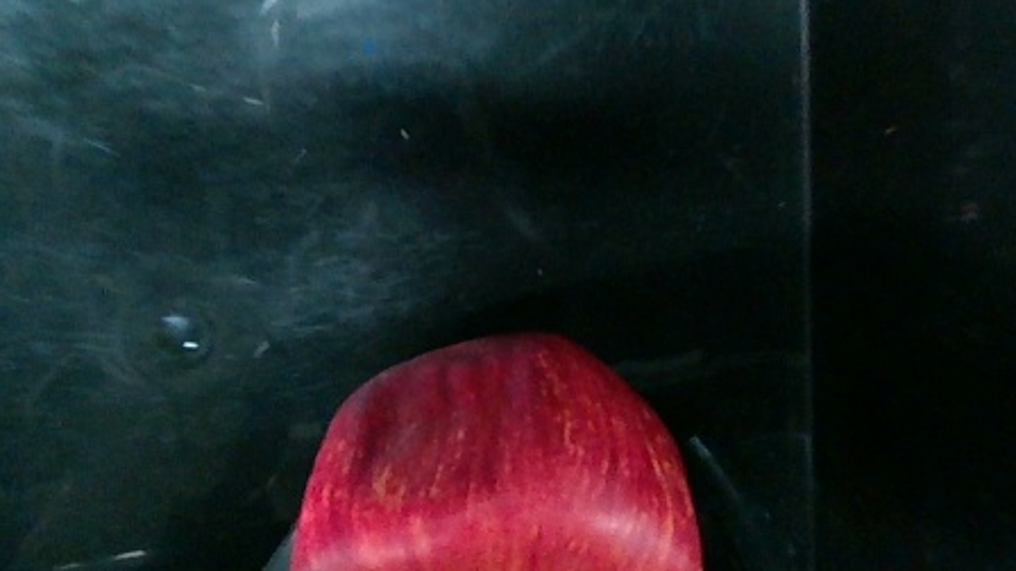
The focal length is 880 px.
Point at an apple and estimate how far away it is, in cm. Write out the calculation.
Position in the image: (497, 565)
Opposite edges: (293, 546), (701, 546)
Span in the image = 701 − 293 = 408 px
True span ≈ 5.8 cm
Distance from the camera = focal length × true span / span in the image = 880 × 5.8 / 408 = 12.5 cm
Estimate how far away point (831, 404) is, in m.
0.220
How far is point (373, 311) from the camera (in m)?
0.203
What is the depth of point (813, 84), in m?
0.205
